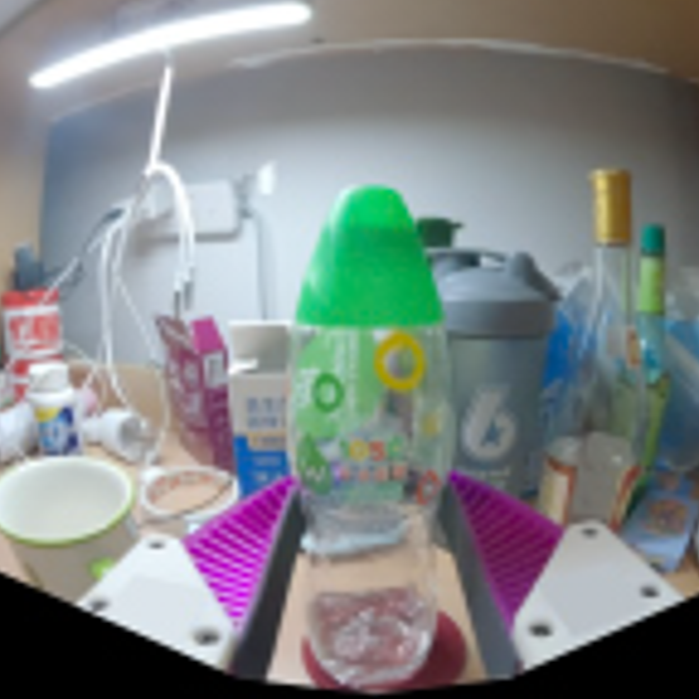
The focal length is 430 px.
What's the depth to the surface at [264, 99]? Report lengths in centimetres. 53.2 cm.
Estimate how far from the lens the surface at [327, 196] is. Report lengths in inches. 21.5 in.
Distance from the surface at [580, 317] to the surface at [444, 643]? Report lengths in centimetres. 23.6 cm.
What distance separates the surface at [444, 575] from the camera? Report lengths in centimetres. 26.4 cm.
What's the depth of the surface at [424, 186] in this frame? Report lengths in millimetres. 520 mm.
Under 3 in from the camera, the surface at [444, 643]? No.
